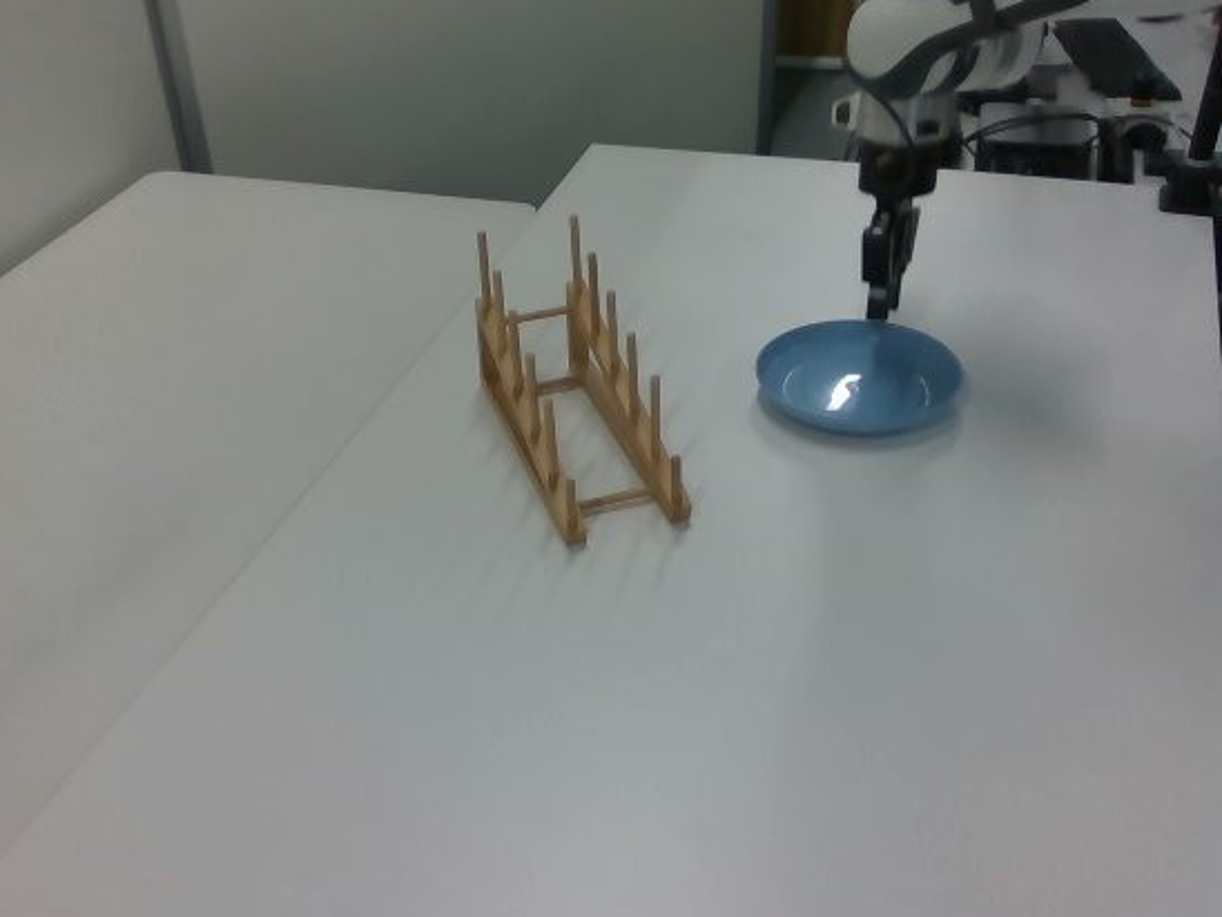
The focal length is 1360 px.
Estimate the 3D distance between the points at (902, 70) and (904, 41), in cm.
2.4
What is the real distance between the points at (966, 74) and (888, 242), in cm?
18.1
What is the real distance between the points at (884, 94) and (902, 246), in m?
0.198
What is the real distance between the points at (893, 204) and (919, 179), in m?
0.033
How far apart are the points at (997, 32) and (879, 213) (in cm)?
27.2
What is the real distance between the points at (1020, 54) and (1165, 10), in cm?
18.5
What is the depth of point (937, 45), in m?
1.128
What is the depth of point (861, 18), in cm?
117.9
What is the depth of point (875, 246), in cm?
133.2
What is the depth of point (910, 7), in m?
1.139
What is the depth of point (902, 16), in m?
1.145
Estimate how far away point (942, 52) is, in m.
1.134
